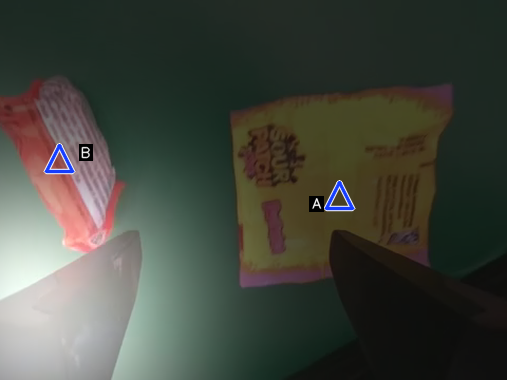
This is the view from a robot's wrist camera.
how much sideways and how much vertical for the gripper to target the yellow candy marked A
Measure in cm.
4.1 right and 0.6 up

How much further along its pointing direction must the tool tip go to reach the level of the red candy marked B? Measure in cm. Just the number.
1.6

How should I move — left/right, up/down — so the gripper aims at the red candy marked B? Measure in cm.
6.0 left and 2.4 up

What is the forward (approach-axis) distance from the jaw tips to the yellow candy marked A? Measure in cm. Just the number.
2.7

